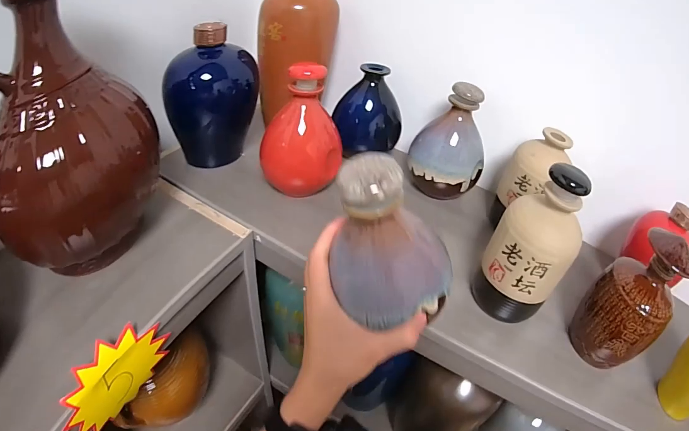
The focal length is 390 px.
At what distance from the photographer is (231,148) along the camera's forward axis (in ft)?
1.880

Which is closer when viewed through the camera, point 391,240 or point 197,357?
point 391,240

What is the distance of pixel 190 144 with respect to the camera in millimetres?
541

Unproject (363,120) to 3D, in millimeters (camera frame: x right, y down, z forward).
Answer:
(26, -143, 571)

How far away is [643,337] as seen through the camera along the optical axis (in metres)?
0.289

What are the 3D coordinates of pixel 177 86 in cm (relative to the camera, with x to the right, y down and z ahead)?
(-22.8, -17.9, 47.2)

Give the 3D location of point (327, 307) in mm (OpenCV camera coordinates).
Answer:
(-14, 73, 302)

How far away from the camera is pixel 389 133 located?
0.573 m

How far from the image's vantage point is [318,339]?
29.9cm

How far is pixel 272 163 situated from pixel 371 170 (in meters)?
0.273

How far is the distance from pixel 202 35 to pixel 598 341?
59.5cm

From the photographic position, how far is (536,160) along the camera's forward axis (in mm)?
429

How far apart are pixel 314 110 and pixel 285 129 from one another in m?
0.043

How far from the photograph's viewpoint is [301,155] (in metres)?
0.483

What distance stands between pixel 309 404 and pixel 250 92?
0.413m

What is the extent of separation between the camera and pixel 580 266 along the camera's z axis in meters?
0.450

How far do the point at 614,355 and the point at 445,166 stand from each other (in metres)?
0.320

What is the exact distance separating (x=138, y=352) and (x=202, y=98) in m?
0.328

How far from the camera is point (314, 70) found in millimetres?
431
